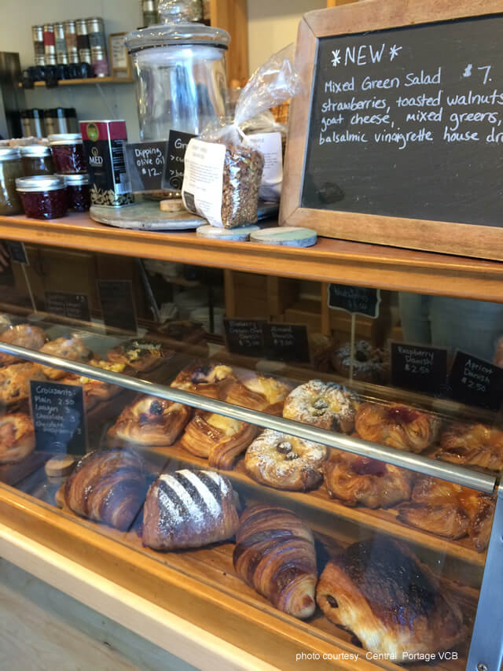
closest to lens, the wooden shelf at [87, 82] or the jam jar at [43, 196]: jam jar
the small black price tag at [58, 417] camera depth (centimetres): 119.3
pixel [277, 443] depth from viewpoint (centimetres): 108.7
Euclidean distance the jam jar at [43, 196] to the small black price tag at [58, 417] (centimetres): 39.6
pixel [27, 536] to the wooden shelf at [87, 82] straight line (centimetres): 197.9
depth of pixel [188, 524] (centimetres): 102.0
